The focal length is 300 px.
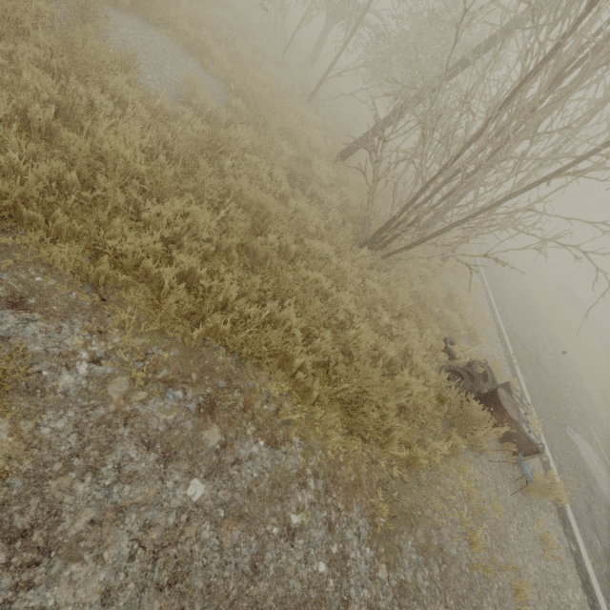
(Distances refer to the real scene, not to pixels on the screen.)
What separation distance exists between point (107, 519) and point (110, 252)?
90.9 inches

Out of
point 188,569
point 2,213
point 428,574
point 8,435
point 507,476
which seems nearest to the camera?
point 8,435

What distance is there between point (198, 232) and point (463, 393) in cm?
473

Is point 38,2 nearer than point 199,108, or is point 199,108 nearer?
point 38,2

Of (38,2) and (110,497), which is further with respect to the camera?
(38,2)

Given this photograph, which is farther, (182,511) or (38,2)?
(38,2)

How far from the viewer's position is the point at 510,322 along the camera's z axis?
11242mm

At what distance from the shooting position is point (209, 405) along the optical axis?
3.07 m

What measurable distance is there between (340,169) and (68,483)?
8285mm

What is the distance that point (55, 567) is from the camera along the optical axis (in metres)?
1.91

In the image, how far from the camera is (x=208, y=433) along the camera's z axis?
2920 mm

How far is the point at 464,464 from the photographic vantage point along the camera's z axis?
469cm

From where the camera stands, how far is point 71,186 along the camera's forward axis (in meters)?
3.30

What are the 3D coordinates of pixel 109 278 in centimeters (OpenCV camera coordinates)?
(-197, -26, 307)

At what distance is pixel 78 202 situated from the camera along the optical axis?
11.3 feet

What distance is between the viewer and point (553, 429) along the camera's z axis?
7.71 m

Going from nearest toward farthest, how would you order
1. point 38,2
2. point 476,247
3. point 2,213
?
1. point 2,213
2. point 38,2
3. point 476,247

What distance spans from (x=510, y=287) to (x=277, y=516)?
16.3 m

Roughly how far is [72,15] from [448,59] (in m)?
6.10

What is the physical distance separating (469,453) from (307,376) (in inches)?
135

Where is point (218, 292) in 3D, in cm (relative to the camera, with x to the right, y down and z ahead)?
(-105, -16, 370)

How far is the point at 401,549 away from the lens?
3.49 metres

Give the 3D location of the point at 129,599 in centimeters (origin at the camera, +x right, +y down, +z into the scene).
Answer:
(-117, 195, 203)
